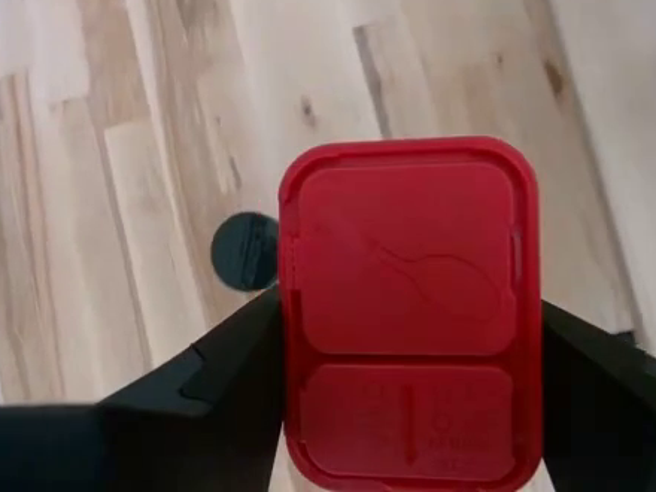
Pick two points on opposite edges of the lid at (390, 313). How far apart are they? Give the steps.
True size ≈ 4.6 cm
Edges: (284, 313), (540, 313)
Size in pixels = 540 - 284 = 256 px
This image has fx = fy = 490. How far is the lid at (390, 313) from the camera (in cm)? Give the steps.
Depth = focal length × true size / size in pixels = 490 × 4.6 / 256 = 8.8 cm
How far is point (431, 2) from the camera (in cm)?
37.6
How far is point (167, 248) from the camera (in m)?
0.389
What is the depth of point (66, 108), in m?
0.409
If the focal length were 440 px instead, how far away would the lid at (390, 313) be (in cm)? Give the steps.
Depth = focal length × true size / size in pixels = 440 × 4.6 / 256 = 7.9 cm
